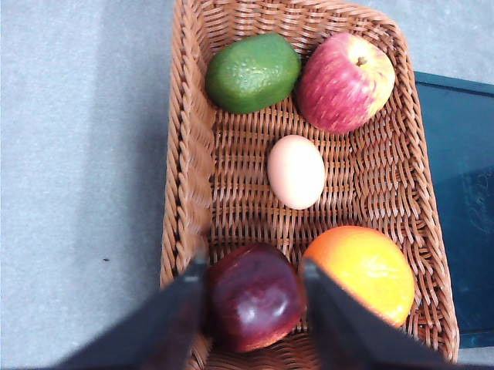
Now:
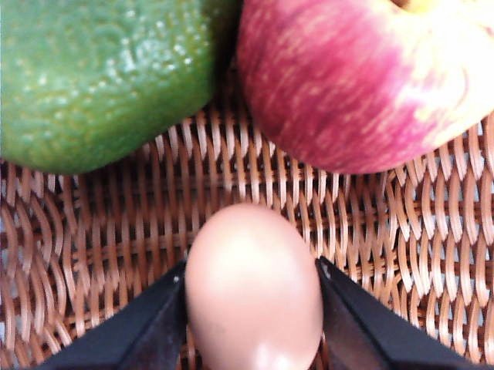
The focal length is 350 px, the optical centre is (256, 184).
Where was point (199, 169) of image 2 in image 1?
[278, 121]
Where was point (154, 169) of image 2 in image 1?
[260, 117]
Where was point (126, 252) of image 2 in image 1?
[245, 148]
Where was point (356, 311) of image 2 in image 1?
on the gripper
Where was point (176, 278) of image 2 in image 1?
on the gripper
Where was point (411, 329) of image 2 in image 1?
on the gripper
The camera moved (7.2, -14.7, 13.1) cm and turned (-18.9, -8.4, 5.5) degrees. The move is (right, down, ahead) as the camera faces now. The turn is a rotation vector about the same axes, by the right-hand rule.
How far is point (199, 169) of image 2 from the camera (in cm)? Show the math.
Same point in image 1: (278, 121)
Lens distortion: small
Corrected for the turn = (278, 121) rotated by (18.9, 8.4, -5.5) degrees = (324, -19)
Parallax in y = -19 - 169 = -188 px
Pixels from centre = -19 - 184 = -203 px
Depth = (focal length * move down - pixels from centre * move ahead) / parallax = (350 * (-14.7) - (-203) * 13.1) / (-188) = (-5145 - (-2659.3)) / (-188) = -2485.7 / (-188) = 13.2 cm
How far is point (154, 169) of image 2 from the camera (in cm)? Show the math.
Same point in image 1: (260, 117)
Lens distortion: small
Corrected for the turn = (260, 117) rotated by (18.9, 8.4, -5.5) degrees = (303, -20)
Parallax in y = -20 - 169 = -189 px
Pixels from centre = -20 - 184 = -204 px
Depth = (focal length * move down - pixels from centre * move ahead) / parallax = (350 * (-14.7) - (-204) * 13.1) / (-189) = (-5145 - (-2672.4)) / (-189) = -2472.6 / (-189) = 13.1 cm
